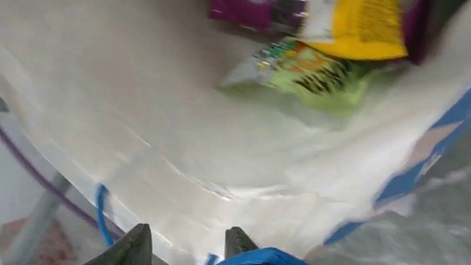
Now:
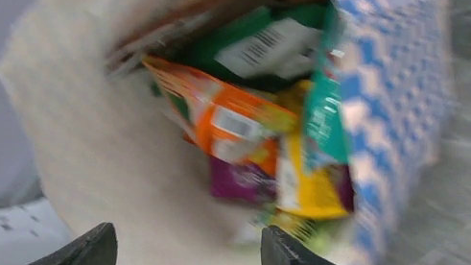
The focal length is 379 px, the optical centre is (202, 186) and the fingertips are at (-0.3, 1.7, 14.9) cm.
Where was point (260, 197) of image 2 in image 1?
[277, 25]
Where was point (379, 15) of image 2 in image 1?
out of view
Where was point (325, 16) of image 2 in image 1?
out of view
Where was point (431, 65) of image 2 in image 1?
out of view
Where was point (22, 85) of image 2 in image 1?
out of view
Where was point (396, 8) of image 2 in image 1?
out of view
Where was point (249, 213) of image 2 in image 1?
[257, 46]
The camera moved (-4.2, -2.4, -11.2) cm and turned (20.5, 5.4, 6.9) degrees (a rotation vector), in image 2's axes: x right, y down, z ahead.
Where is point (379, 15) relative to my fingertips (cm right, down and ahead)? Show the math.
Same point in image 1: out of view, so can't triangulate
Estimated depth ≈ 22.3 cm
Right of the camera ≈ 10.5 cm
Down from the camera ≈ -10.2 cm
Offset = (right, down, depth) - fingertips = (10.5, -10.2, 22.3) - (-0.3, 1.7, 14.9) = (10.8, -11.9, 7.4) cm
If I closed now, would that point be between the fingertips? no
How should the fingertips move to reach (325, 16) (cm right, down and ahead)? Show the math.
Same point in image 1: out of view, so can't triangulate
Estimated depth ≈ 29.9 cm
Right of the camera = (x - centre x) × depth / focal length = (325 - 202) × 29.9 / 379 = 9.7 cm
Down from the camera = (y - centre y) × depth / focal length = (16 - 186) × 29.9 / 379 = -13.4 cm
Offset = (right, down, depth) - fingertips = (9.7, -13.4, 29.9) - (-0.3, 1.7, 14.9) = (10.0, -15.1, 15.0) cm
If I closed now, would that point be between the fingertips? no
